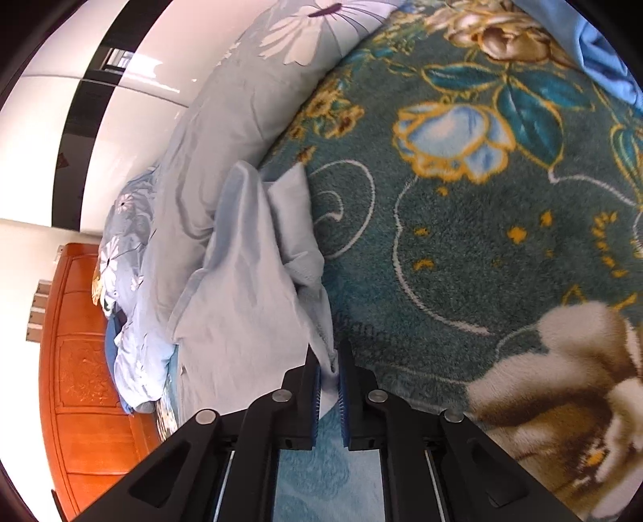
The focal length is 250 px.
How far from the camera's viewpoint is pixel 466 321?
0.113 m

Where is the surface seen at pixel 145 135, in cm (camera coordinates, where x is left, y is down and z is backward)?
(102.6, -82.5, -95.2)

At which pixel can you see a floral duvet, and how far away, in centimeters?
(225,120), 26.7 centimeters

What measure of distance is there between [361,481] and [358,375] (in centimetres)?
11.7

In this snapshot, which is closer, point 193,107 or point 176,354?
point 176,354

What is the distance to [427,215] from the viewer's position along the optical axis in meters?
0.134

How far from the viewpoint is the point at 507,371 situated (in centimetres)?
9.2

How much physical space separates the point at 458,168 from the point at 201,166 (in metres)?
0.333

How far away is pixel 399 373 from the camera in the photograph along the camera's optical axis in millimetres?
135

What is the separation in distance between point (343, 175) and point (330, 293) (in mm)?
93

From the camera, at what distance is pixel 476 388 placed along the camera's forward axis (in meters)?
0.102

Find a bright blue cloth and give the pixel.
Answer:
(603, 52)

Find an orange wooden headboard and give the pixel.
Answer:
[80, 361]

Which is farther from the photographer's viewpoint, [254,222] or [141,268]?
[141,268]

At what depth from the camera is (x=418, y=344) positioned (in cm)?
12.9

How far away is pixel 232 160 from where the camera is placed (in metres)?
0.256

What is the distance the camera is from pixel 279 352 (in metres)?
0.186

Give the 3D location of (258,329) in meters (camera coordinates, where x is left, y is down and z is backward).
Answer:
(0.057, 0.043, -0.204)

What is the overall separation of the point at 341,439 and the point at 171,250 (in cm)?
37.4

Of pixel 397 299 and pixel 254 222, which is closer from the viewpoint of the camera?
pixel 397 299
